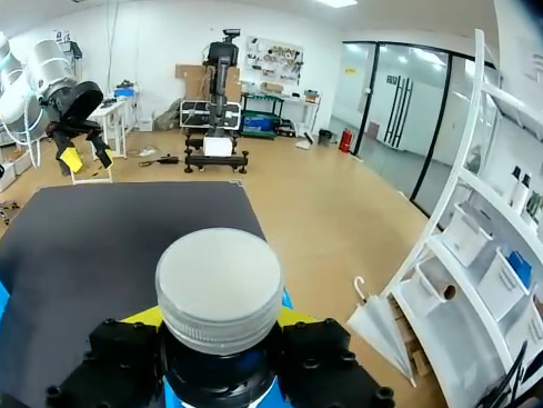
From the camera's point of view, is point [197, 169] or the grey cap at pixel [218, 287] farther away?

point [197, 169]

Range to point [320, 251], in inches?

68.0 in

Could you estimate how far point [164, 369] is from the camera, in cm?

7.1 cm

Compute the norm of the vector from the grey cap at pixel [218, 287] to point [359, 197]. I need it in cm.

279.4 cm

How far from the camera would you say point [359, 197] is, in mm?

2652 mm

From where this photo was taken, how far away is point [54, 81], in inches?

9.9 in

